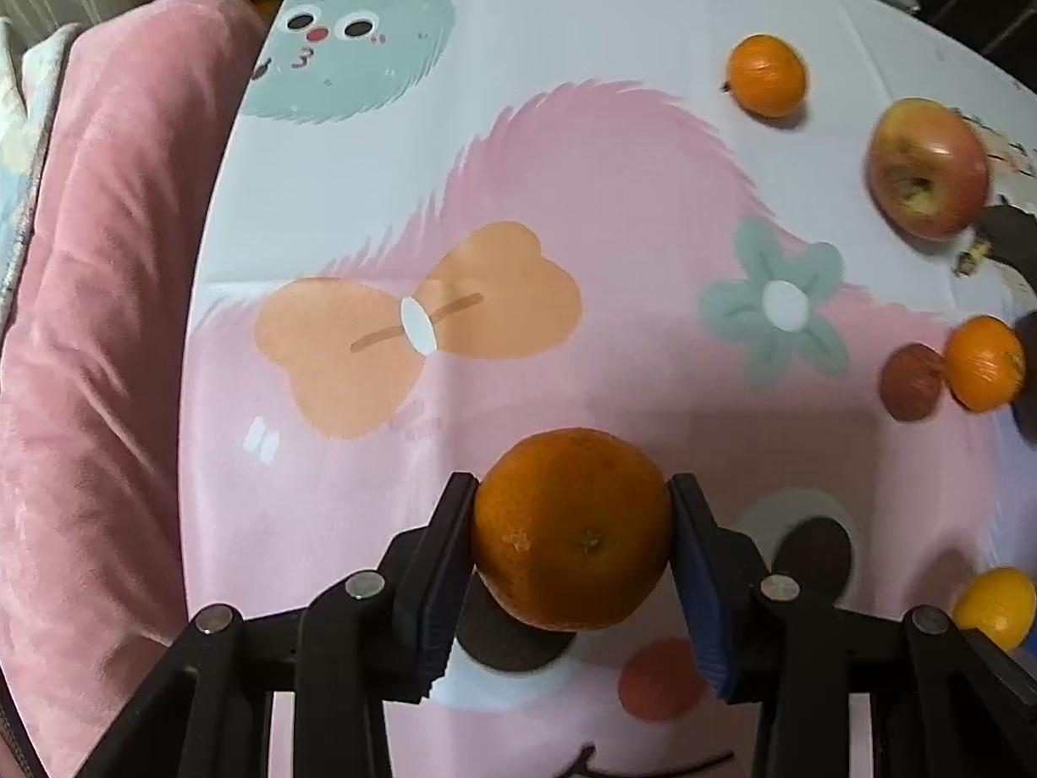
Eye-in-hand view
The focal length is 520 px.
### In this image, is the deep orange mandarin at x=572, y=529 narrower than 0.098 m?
yep

